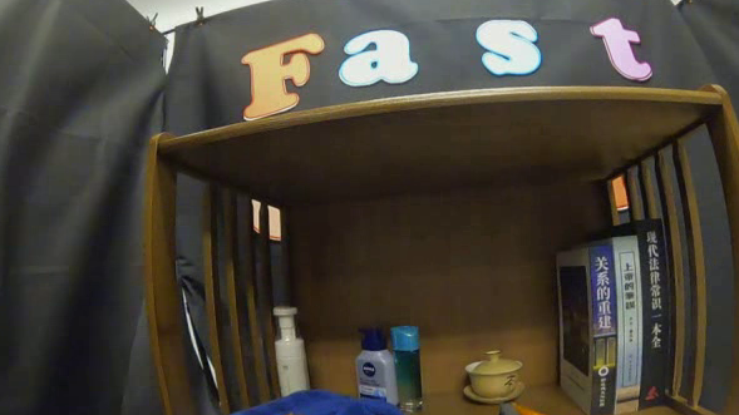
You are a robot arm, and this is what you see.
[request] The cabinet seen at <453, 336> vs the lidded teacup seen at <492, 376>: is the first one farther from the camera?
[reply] Yes
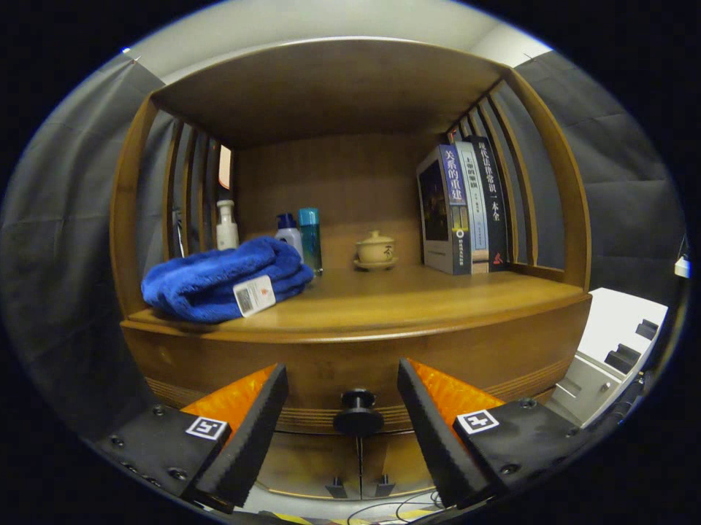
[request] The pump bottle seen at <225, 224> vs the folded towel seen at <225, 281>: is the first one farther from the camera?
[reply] Yes
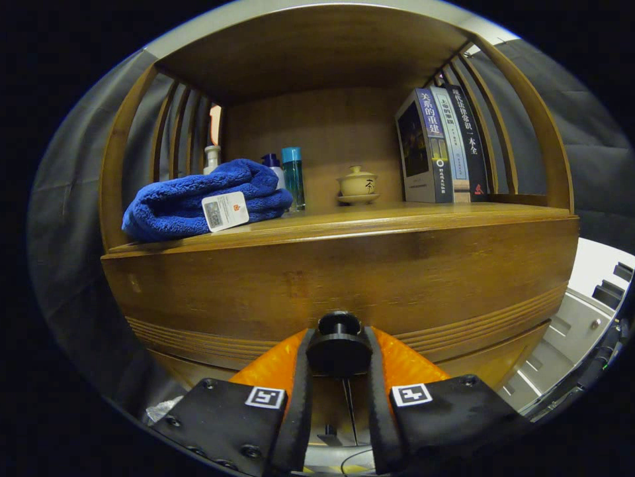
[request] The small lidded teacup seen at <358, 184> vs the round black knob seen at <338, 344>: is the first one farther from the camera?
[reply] Yes
